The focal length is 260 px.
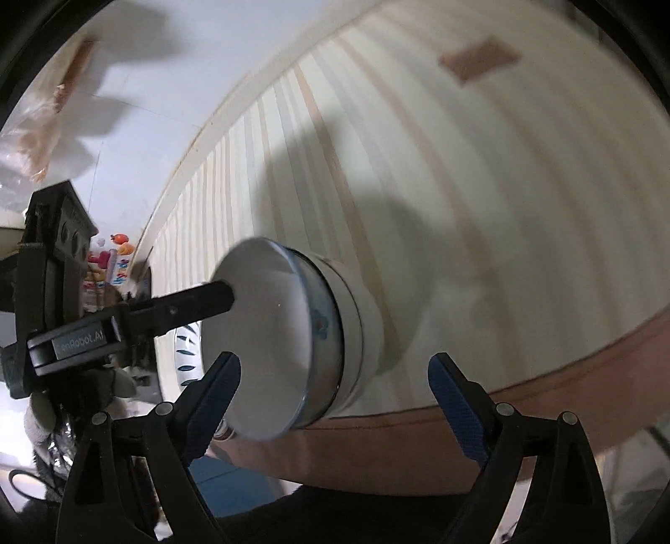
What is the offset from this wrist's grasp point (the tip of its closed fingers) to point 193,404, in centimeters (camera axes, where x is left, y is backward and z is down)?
(4.6, 6.1, 0.2)

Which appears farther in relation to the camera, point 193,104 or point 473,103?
point 193,104

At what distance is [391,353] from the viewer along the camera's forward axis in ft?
0.652

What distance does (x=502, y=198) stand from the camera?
6.10 inches

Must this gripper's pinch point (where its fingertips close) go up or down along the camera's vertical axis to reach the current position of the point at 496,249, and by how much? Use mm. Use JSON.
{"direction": "up", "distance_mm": 63}

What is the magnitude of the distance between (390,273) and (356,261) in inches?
1.29

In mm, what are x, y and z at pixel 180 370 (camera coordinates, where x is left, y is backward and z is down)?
(233, -326, 127)

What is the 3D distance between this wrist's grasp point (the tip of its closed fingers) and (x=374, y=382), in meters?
0.093

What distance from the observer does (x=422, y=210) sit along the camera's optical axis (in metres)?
0.192

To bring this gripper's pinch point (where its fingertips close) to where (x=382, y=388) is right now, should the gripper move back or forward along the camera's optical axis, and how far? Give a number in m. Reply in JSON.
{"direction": "forward", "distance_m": 0.071}

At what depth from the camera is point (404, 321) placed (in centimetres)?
19.5

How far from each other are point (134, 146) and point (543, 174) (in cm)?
61.5

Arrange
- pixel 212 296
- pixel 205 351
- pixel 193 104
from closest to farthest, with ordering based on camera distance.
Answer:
pixel 212 296, pixel 205 351, pixel 193 104

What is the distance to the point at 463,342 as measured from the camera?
0.167 meters

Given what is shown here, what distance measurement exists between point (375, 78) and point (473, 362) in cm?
30.6

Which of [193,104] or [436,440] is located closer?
[436,440]

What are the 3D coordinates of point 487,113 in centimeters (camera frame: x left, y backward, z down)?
(-13.2, -15.7, -15.1)

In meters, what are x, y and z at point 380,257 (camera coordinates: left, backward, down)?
(-0.038, -0.211, -0.024)

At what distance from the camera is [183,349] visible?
329 mm

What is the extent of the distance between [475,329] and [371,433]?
12.6 centimetres

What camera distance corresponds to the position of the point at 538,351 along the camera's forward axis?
0.133m

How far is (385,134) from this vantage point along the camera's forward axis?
8.44 inches

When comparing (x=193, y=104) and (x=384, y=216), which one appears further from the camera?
(x=193, y=104)

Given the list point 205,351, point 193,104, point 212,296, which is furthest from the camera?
point 193,104

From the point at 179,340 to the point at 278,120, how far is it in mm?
352

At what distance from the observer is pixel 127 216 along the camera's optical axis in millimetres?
500

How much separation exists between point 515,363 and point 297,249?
22.3 centimetres
